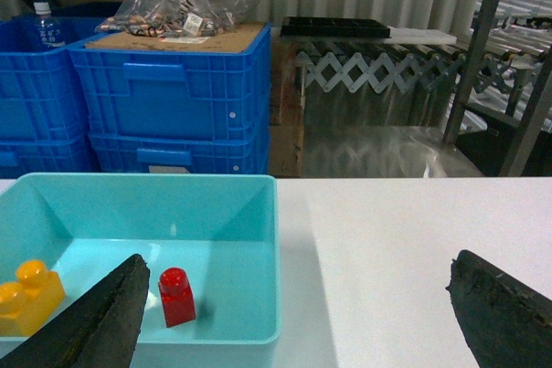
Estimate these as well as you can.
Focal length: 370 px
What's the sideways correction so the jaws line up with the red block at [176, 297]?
Left: 0.097 m

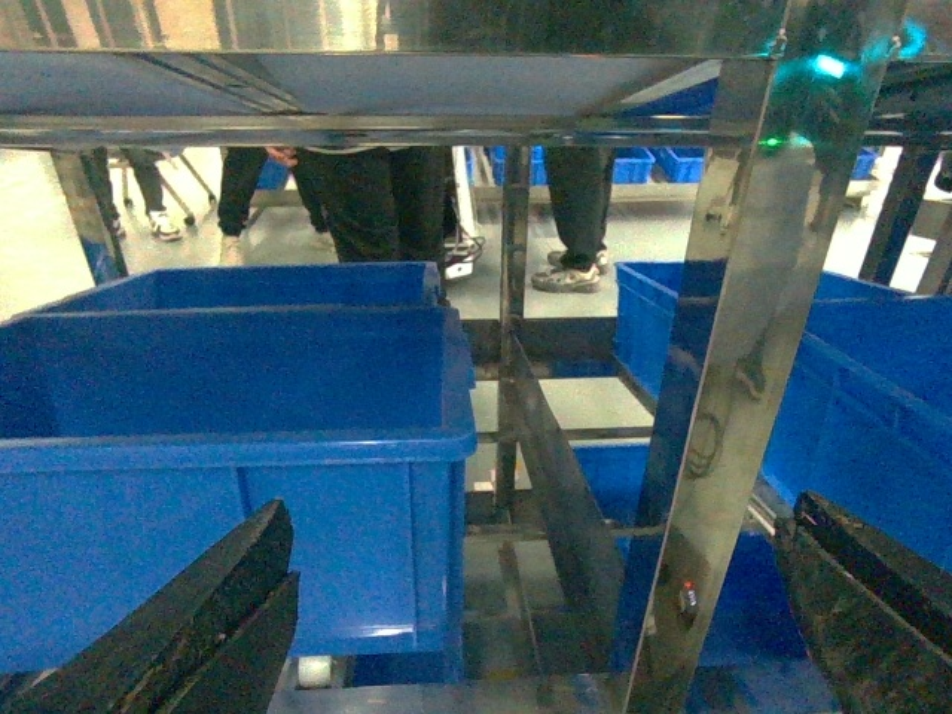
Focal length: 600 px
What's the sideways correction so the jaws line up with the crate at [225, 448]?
Left: 0.152 m

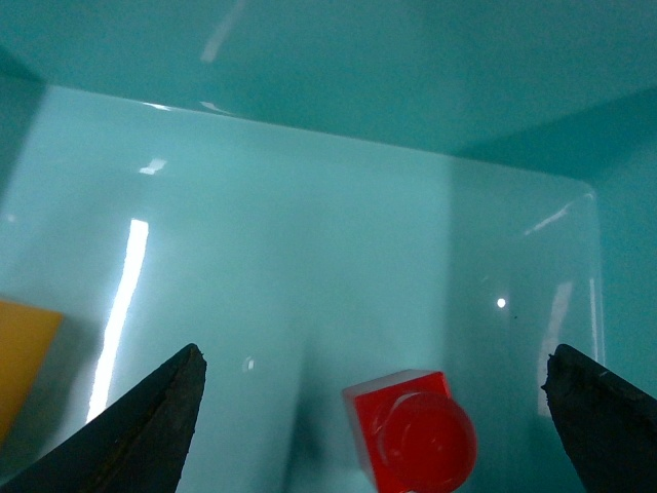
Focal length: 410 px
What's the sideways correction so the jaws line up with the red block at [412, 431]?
Right: 0.012 m

